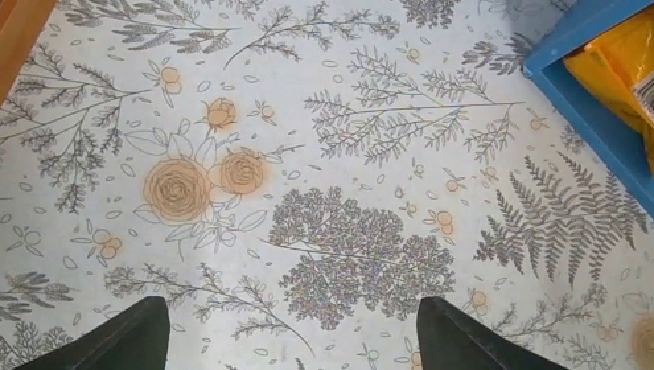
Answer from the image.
**the depth at the point at 628,103, in mm? Number only.**
388

**From the camera, how far is the point at 529,139, in mm? Number only.**
428

**Looking at this photo, what's the depth of the point at 395,300, in mm? Number only.**
368

**In terms of distance to the camera, which is greater: the point at 653,227 or the point at 48,287?**
point at 653,227

**From where this photo was taken, how far away is the point at 24,12, in mm? Number only.**
299

**What distance is the point at 406,40 from the camera at, in mm? Number only.**
411

